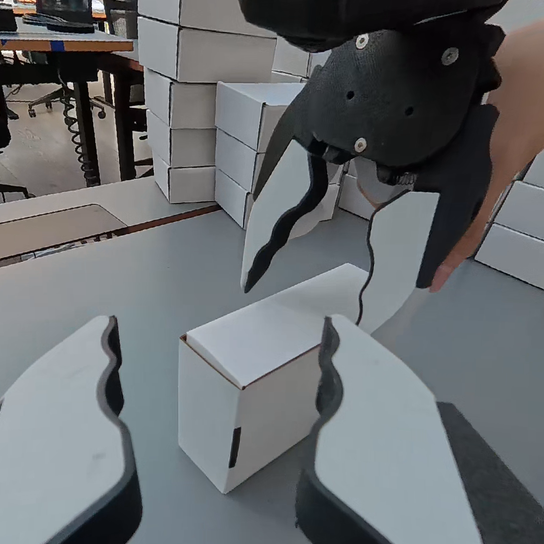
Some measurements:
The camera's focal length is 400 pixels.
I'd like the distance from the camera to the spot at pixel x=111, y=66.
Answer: around 1.782 m
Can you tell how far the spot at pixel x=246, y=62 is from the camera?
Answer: around 0.596 m
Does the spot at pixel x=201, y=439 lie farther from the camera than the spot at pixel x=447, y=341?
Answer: no
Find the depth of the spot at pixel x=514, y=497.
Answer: around 0.067 m
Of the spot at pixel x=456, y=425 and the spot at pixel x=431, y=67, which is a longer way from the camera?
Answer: the spot at pixel x=431, y=67
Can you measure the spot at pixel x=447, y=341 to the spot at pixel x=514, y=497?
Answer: around 0.390 m
